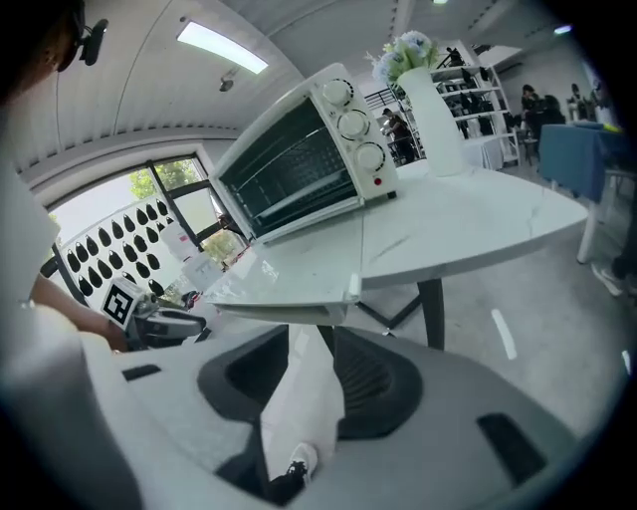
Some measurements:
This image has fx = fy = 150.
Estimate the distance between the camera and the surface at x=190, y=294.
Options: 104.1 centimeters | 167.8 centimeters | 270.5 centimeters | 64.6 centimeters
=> 167.8 centimeters
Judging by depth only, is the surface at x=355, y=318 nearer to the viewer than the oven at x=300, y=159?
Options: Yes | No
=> No
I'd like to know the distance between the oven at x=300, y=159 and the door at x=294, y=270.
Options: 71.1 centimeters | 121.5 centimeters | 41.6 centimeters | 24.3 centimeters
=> 24.3 centimeters
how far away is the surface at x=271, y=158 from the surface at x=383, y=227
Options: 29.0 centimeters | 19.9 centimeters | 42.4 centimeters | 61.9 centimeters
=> 29.0 centimeters
